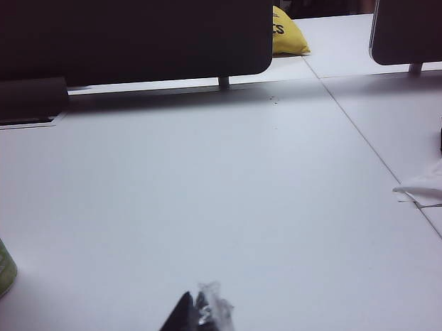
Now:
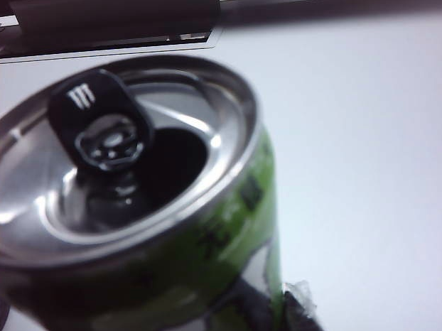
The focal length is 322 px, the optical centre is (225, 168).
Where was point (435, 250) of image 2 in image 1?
[121, 219]
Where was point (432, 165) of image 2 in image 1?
[144, 183]
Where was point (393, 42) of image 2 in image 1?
[164, 122]
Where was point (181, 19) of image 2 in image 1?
[37, 105]
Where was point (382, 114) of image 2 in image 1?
[135, 160]
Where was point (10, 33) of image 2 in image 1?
out of view
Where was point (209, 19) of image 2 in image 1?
[57, 106]
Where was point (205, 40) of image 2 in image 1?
[51, 121]
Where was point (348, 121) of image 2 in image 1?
[114, 165]
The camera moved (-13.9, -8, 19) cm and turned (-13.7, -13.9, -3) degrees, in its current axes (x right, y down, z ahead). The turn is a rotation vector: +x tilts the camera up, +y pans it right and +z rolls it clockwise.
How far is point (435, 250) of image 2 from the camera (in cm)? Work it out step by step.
In image 1: (121, 219)
Lens distortion: small
Corrected for the turn = (121, 219) rotated by (13.7, 13.9, 3) degrees = (203, 137)
Parallax in x = 203 − 435 = -232 px
Pixels from centre = 203 − 225 = -22 px
Depth = (focal length × move right − pixels from centre × move ahead) ÷ parallax = (322 × (-13.9) − (-22) × 19) ÷ (-232) = (-4475.8 − (-418)) ÷ (-232) = -4057.8 ÷ (-232) = 17.5 cm
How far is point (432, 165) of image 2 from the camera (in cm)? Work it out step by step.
In image 1: (144, 183)
Lens distortion: small
Corrected for the turn = (144, 183) rotated by (13.7, 13.9, 3) degrees = (225, 103)
Parallax in x = 225 − 432 = -207 px
Pixels from centre = 225 − 225 = 0 px
Depth = (focal length × move right − pixels from centre × move ahead) ÷ parallax = (322 × (-13.9) − 0 × 19) ÷ (-207) = (-4475.8 − 0) ÷ (-207) = -4475.8 ÷ (-207) = 21.6 cm
